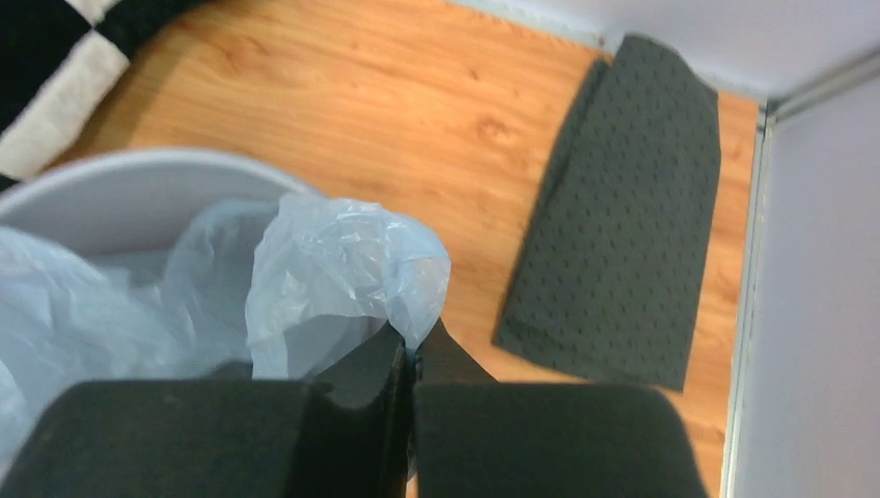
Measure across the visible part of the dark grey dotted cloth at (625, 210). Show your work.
Physical size ≈ 21.2 cm
Endpoints: (541, 187), (708, 234)
Size in pixels = √((708 − 541)² + (234 − 187)²) = 173 px
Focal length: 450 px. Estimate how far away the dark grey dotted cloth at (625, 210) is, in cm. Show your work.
Depth = focal length × physical size / size in pixels = 450 × 21.2 / 173 = 55.1 cm
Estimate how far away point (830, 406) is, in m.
0.47
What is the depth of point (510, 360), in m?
0.51
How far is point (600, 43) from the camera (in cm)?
59.3
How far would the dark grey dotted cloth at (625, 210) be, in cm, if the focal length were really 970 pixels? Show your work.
Depth = focal length × physical size / size in pixels = 970 × 21.2 / 173 = 118.9 cm
